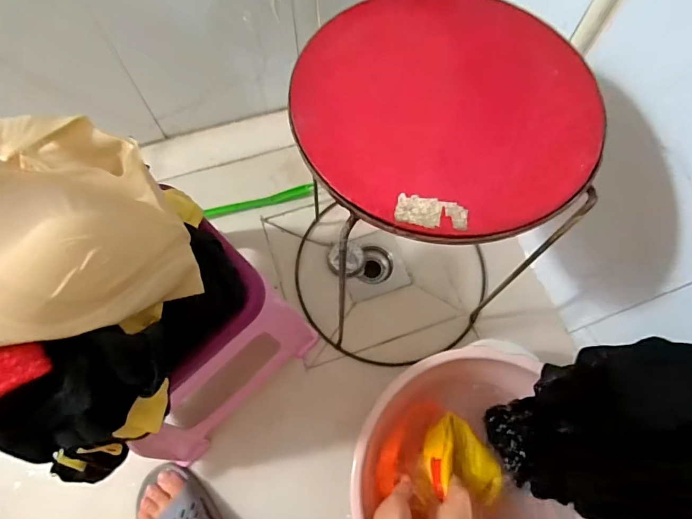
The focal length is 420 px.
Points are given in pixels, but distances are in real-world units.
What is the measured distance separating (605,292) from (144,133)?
89.7cm

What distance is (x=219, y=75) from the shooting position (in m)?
0.844

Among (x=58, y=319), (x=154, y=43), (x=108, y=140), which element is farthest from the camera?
(x=154, y=43)

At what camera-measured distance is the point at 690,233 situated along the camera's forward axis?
0.473 m

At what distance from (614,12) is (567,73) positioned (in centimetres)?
18.1

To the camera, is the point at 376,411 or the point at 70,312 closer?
the point at 70,312

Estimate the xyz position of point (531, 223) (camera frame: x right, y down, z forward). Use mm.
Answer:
(146, -28, 330)

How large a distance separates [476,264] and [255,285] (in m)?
0.475

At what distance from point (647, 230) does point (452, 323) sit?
340mm

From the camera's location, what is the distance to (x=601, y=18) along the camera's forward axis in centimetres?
48.9

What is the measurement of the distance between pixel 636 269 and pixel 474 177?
37.8 cm

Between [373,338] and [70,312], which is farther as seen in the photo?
[373,338]

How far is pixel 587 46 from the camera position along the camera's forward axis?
20.35 inches

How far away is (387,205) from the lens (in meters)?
0.330

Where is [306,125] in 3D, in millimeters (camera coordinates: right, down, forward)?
(-33, -113, 355)

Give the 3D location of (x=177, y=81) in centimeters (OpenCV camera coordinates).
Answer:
(-32.9, -34.8, 81.7)

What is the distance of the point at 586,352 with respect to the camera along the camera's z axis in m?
0.489

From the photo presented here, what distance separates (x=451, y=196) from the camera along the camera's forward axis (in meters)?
0.331

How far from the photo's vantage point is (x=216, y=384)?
2.299ft

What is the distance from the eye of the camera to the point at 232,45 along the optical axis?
0.808 metres

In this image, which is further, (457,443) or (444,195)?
(457,443)

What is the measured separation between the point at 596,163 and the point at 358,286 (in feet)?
1.648

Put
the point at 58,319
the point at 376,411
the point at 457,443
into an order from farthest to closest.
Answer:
the point at 457,443, the point at 376,411, the point at 58,319
